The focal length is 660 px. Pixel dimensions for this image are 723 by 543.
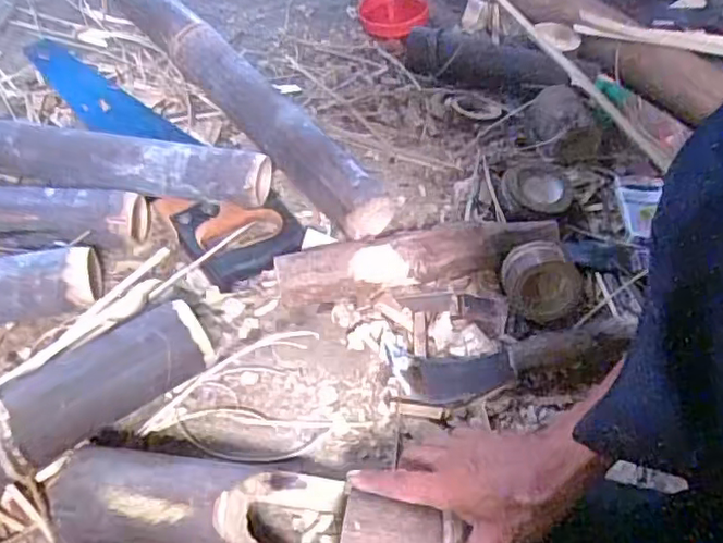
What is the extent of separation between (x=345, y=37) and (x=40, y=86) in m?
0.39

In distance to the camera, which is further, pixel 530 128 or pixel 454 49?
pixel 454 49

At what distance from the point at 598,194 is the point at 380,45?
34.9 cm

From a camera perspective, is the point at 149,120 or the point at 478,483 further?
the point at 149,120

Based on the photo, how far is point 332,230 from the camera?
71.0cm

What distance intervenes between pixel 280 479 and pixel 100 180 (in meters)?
0.36

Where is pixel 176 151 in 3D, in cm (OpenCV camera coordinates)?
(-18.6, -12.1, 66.6)

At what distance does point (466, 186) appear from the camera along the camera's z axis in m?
0.76

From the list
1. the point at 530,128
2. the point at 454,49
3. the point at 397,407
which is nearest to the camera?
the point at 397,407

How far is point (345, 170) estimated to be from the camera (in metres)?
0.68

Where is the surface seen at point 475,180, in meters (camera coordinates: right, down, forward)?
(0.132, -0.107, 0.761)

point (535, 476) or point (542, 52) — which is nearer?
point (535, 476)

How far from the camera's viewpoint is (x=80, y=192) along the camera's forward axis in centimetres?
66.3

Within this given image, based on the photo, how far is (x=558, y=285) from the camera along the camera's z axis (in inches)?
25.89

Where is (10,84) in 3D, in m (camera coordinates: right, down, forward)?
(-0.421, -0.225, 0.789)

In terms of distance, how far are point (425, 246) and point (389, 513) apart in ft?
0.85

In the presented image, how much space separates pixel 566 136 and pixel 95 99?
21.71 inches

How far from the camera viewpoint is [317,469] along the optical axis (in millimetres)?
591

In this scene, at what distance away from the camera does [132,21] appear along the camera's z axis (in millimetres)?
837

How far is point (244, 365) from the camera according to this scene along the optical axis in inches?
25.02

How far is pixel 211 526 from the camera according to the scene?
507 mm

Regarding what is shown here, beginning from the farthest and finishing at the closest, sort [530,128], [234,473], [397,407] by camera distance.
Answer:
[530,128] → [397,407] → [234,473]

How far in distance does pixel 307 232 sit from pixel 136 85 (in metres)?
0.30
